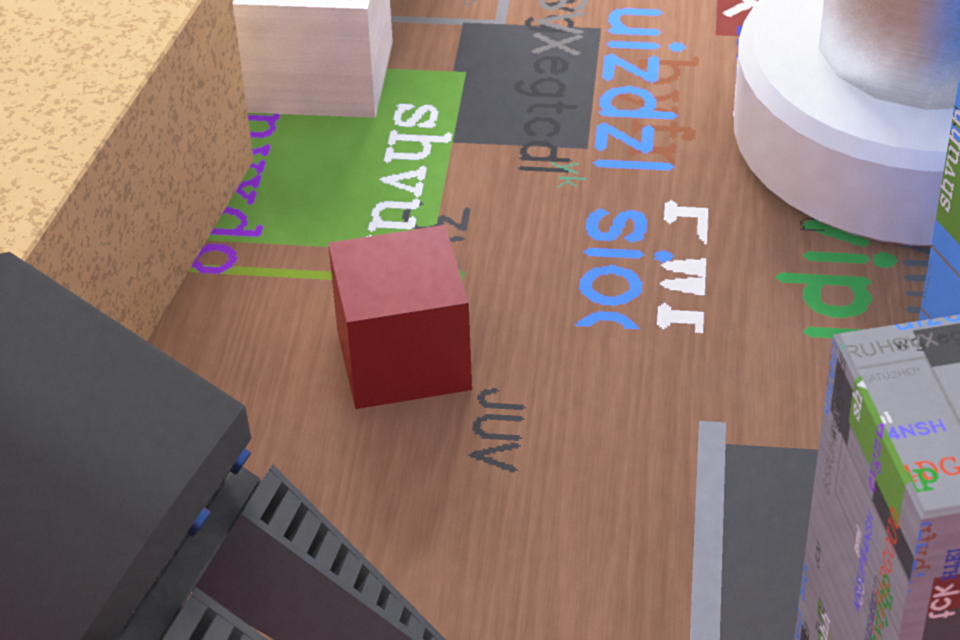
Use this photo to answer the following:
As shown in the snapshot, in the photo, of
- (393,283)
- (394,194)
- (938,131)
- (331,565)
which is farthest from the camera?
(394,194)

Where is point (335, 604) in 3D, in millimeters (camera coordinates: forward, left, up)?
(366, 26, -51)

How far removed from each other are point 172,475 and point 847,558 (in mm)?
107

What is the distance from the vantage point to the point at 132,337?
0.364m

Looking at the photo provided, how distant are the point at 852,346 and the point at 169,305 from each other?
12.08 inches

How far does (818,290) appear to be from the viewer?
1.879ft

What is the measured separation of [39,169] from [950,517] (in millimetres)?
291

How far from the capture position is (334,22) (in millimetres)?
614

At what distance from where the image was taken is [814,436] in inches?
20.92

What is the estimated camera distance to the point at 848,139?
1.864 feet

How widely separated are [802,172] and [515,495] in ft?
0.451

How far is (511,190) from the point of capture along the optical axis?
1.998 ft

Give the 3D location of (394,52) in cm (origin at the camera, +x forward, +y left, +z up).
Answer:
(66.3, 2.8, 8.8)

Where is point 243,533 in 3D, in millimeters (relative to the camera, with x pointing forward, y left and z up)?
(364, 43, -38)

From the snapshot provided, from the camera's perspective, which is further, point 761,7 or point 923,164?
point 761,7

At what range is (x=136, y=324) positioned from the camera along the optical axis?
1.817ft

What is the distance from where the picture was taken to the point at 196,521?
1.063 ft

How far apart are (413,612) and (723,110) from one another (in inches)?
11.75

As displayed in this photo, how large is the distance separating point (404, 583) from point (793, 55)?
20.6cm

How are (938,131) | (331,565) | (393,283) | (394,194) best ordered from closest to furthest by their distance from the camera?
(331,565), (393,283), (938,131), (394,194)

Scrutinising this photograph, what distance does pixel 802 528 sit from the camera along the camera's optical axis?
508mm

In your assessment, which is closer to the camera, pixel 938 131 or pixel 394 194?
pixel 938 131
